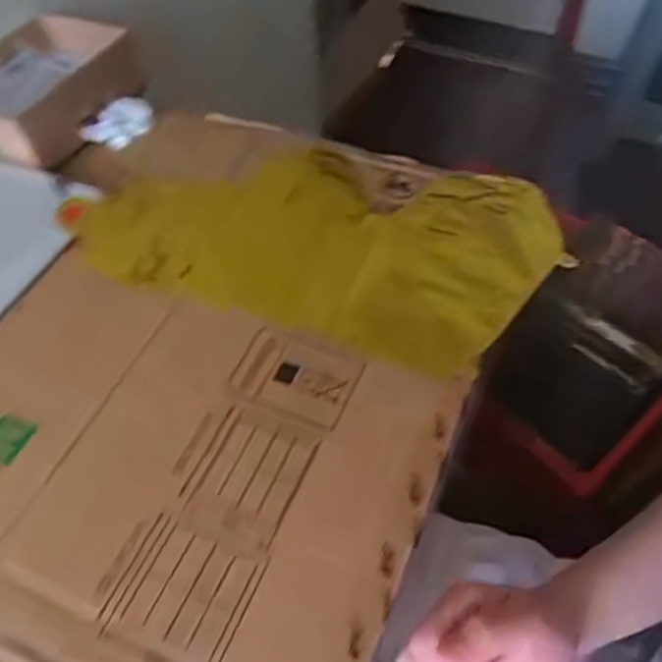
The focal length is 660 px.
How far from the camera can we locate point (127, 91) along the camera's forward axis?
738 millimetres

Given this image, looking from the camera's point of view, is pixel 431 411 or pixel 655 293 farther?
pixel 655 293

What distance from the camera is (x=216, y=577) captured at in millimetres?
409

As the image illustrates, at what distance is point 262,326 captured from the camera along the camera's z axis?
54.9 cm

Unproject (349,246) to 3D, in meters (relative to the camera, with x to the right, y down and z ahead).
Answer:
(0.017, -0.081, 0.622)

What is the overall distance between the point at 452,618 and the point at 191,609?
16.5cm

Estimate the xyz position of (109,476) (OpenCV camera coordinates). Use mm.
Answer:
(-154, 101, 455)

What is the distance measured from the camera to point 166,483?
45.2 cm

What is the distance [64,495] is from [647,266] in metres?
0.80

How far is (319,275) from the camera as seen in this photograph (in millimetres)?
629

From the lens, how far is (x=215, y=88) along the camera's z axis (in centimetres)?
115.2

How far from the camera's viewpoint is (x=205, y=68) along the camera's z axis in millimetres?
1106

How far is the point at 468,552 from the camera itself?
53.9 centimetres

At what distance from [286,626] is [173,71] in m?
1.00

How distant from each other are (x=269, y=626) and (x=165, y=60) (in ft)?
3.32

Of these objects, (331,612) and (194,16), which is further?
(194,16)

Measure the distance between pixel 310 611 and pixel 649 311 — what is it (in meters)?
0.72

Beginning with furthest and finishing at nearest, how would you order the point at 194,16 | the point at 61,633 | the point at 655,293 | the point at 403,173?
the point at 194,16, the point at 655,293, the point at 403,173, the point at 61,633

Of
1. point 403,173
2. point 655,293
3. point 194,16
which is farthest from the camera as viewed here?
point 194,16

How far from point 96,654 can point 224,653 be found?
74mm

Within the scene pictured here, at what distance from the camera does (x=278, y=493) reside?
0.44 meters

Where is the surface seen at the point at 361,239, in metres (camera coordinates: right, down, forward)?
(0.029, -0.087, 0.622)

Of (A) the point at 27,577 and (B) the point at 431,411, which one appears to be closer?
(A) the point at 27,577
